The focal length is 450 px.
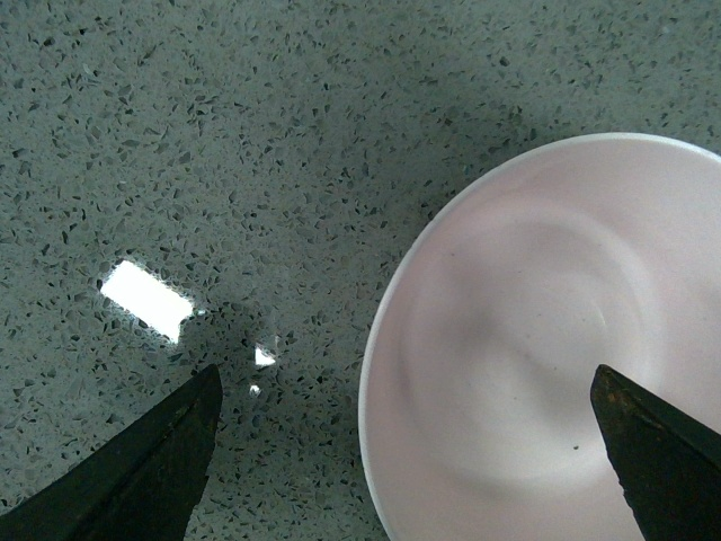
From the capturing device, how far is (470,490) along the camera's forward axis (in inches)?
5.31

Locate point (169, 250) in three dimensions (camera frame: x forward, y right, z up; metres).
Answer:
(0.126, -0.054, 0.007)

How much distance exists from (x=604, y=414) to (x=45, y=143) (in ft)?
0.51

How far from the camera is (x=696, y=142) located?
0.14 meters

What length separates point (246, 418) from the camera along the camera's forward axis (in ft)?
0.43

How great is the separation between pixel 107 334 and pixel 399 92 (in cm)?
10.9

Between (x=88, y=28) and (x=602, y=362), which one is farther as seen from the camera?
(x=602, y=362)

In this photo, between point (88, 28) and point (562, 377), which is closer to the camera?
point (88, 28)

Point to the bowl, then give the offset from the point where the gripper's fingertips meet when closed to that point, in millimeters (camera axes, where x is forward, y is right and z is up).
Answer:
(474, 339), offset (37, 27, 3)

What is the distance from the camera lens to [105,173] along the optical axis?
0.401 ft

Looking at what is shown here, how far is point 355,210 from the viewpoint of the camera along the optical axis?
132mm

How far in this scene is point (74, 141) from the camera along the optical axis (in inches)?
4.77

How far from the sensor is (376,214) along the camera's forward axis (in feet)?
0.43

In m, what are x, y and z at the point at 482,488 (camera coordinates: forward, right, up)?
(0.137, 0.037, -0.065)

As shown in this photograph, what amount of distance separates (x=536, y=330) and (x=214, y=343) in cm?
9.8

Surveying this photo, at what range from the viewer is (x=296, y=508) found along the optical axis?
0.13 metres
